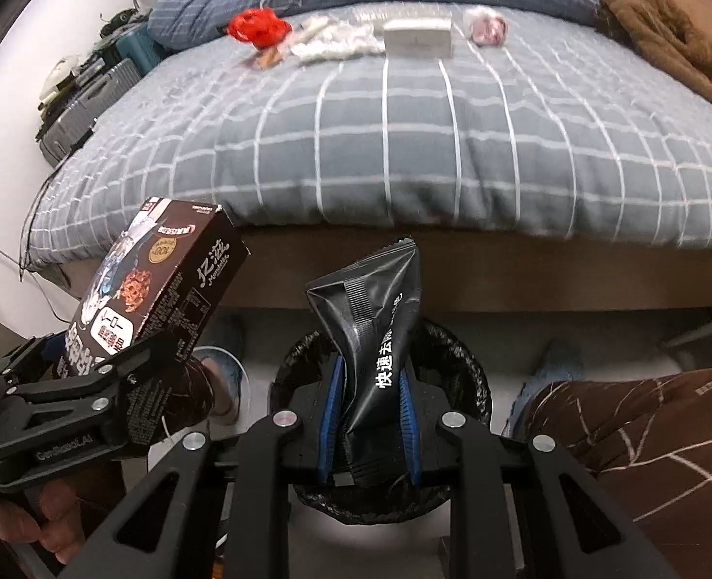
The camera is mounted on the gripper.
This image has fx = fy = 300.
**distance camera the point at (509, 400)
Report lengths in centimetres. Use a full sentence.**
The camera is separated from the point at (509, 400) by 52.5cm.

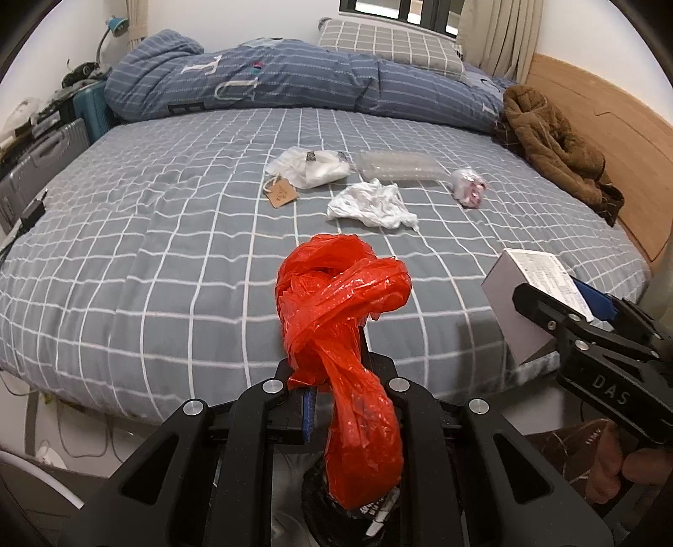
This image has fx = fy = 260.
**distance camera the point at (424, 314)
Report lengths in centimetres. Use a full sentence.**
The camera is separated from the point at (424, 314) by 21.3cm.

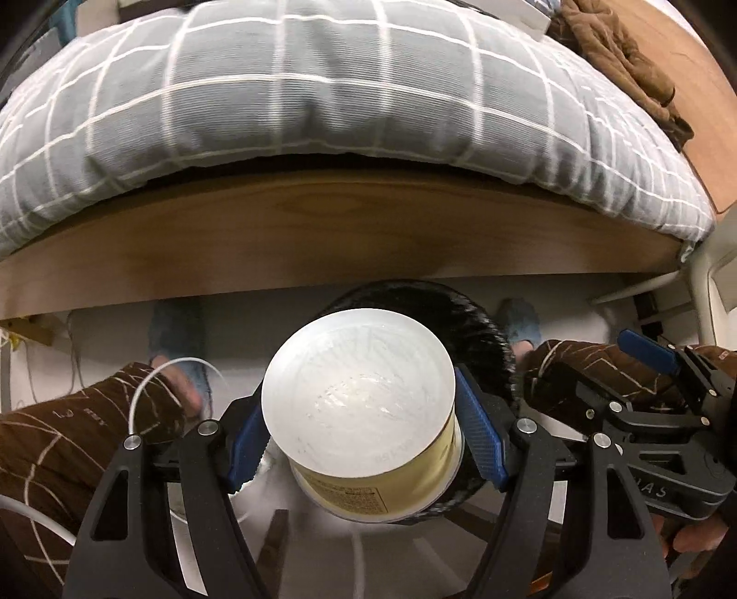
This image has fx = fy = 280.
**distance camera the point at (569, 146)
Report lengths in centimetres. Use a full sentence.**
The camera is separated from the point at (569, 146) by 12.2cm.

